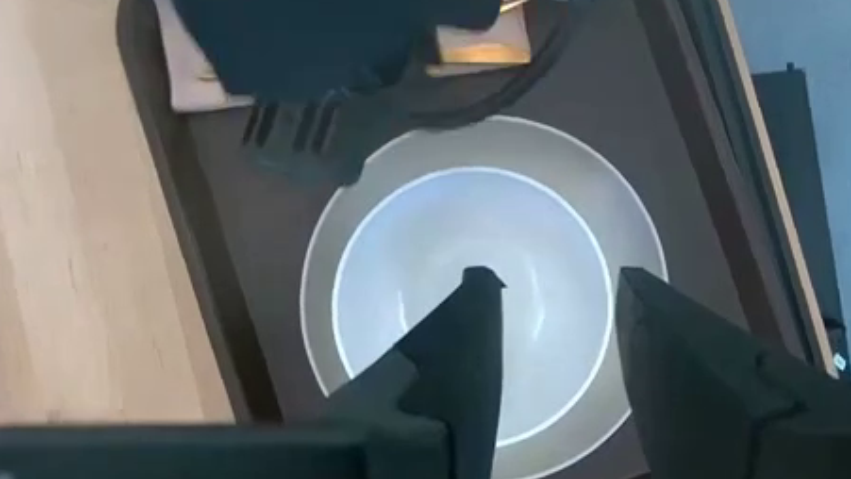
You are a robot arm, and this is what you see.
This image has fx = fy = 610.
<question>Left or right: which way must the jaws travel to line up with the bowl at (x=493, y=195)?
Options: right | left</question>
<answer>left</answer>
<question>Would a 570 millimeters advance of the TCP along its approach vector fall short of the bowl at (x=493, y=195)?
Options: No | Yes</question>
<answer>No</answer>
